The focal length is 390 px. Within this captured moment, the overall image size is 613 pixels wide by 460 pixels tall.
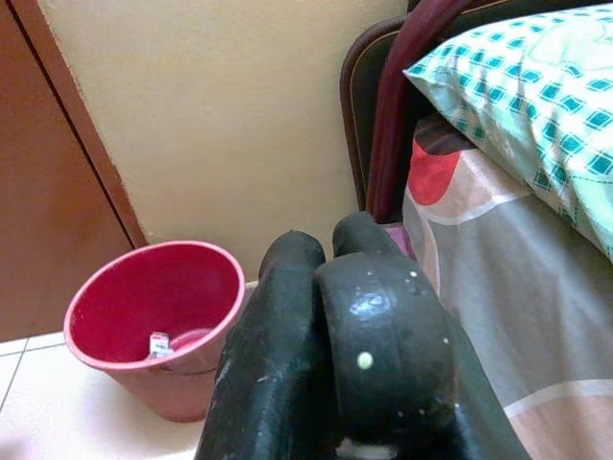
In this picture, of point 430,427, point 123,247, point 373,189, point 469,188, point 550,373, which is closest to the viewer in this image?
point 430,427

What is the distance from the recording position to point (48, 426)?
798 mm

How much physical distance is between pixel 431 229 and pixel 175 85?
446 mm

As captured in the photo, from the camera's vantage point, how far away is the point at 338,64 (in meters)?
0.620

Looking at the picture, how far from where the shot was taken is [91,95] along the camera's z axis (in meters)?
0.603

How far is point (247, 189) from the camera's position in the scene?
759 mm

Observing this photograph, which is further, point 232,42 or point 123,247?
point 123,247

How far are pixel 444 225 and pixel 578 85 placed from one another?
0.688 feet

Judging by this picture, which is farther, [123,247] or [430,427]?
[123,247]

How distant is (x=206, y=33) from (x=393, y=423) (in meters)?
0.613

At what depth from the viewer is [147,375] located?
0.610 m

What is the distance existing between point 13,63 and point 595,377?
0.770m

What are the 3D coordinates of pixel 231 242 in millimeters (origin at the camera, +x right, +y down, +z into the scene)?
(-168, 37, 849)

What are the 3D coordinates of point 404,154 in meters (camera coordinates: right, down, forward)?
(0.148, -0.110, 0.601)

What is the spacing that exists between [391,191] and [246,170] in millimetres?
270

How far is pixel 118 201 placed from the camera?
0.731 meters

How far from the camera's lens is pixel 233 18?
0.558 m

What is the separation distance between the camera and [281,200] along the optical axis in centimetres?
79.0

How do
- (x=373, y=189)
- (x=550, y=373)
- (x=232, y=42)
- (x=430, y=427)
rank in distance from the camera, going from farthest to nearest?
(x=373, y=189), (x=232, y=42), (x=550, y=373), (x=430, y=427)

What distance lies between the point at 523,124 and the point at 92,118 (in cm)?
61.4

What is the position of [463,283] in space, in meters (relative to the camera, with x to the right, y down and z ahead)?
(0.183, 0.067, 0.461)

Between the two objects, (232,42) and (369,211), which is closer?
(232,42)

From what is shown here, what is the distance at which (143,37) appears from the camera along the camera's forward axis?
0.559 meters
